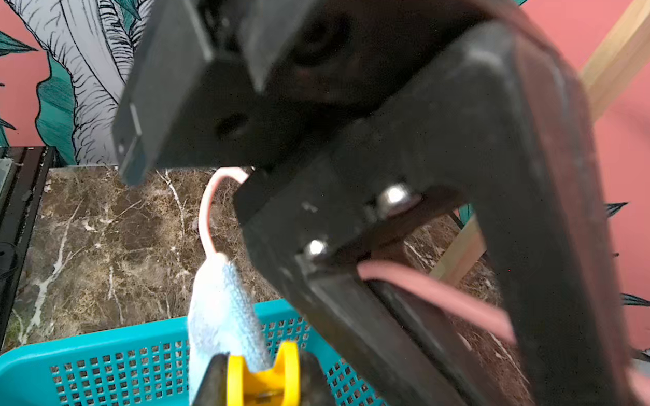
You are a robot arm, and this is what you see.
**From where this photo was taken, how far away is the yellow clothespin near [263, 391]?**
Somewhere near 0.086 m.

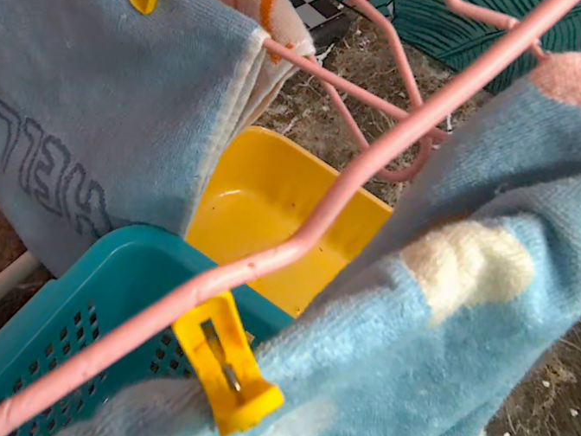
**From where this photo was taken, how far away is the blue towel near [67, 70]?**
Somewhere near 0.319 m.

